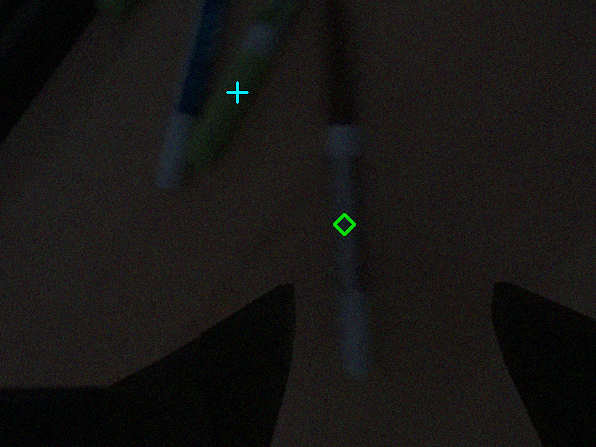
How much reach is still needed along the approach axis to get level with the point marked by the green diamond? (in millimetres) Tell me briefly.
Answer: 43 millimetres or so.
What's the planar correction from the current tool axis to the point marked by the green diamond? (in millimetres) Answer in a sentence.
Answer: Move 14 millimetres to the left and 6 millimetres up.
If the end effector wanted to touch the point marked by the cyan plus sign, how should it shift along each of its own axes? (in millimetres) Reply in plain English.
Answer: Looks like 53 millimetres to the left, 52 millimetres up and 60 millimetres forward.
